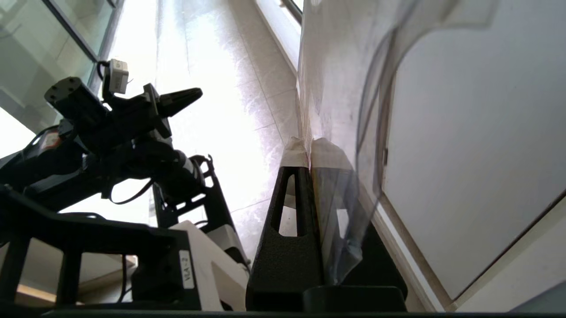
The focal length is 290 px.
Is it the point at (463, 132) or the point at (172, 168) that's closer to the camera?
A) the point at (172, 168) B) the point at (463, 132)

A

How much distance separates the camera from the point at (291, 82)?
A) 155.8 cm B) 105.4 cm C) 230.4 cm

C

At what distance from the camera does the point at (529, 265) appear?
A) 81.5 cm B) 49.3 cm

B

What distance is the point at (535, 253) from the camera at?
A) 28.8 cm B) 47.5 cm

B

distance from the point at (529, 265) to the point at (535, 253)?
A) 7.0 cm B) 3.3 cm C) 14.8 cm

B

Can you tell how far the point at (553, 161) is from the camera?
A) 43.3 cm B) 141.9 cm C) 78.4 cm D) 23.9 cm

A

